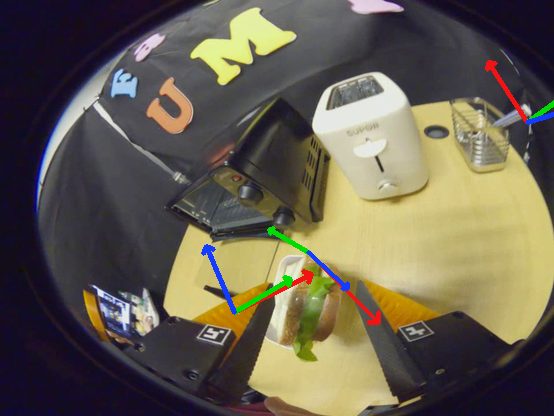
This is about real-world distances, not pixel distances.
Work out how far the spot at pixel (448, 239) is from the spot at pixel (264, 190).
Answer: 0.271 m
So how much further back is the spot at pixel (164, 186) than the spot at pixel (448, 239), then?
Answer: 0.714 m
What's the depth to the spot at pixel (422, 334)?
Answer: 0.045 m
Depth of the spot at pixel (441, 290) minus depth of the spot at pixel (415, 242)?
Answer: -0.069 m
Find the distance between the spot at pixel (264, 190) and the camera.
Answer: 0.232 m
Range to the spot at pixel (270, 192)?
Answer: 0.233 m
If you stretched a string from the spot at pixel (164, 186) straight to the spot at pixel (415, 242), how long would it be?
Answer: 1.087 m
